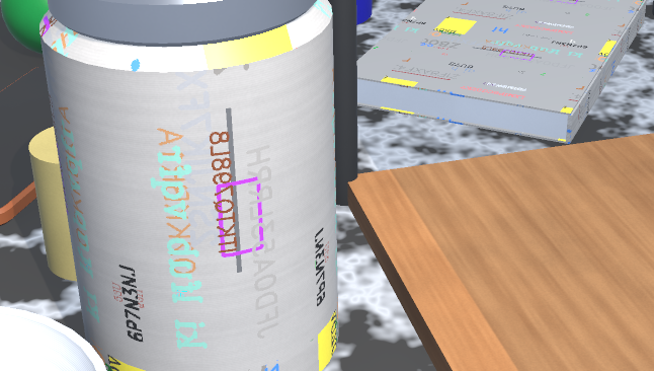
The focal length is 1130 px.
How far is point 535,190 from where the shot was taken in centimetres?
48.2

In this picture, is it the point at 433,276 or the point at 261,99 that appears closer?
the point at 261,99

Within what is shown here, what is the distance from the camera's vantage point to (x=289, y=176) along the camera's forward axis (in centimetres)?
33.9

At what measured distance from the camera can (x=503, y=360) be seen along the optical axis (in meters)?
0.381

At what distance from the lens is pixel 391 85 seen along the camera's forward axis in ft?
1.888

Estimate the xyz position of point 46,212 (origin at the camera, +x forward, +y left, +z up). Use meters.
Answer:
(0.440, 0.109, -0.010)

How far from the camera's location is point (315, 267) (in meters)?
0.364

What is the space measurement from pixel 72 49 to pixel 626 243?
0.234 meters

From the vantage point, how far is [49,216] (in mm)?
439

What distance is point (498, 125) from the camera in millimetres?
559

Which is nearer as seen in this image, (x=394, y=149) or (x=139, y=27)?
(x=139, y=27)

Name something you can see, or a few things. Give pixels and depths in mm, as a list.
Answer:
- book [502,56]: 600 mm
- jar [197,161]: 323 mm

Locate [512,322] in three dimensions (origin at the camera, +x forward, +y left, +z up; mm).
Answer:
(399, -66, -48)

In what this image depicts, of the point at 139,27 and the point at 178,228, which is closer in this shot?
the point at 139,27

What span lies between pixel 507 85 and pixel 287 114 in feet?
0.855

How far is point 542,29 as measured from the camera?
2.075ft

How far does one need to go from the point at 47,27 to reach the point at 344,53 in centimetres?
15.6

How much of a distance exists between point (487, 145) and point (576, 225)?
99 mm
